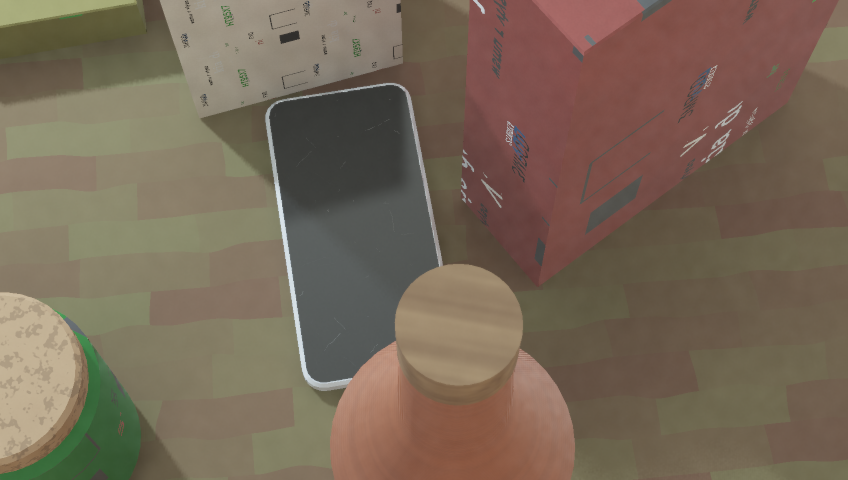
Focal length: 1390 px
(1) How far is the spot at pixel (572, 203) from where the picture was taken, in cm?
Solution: around 57.6cm
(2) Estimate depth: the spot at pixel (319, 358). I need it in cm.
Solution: around 62.8cm
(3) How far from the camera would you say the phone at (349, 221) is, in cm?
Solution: around 65.4cm
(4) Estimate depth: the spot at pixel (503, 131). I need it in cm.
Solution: around 55.8cm
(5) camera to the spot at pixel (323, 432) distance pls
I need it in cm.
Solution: around 62.4cm
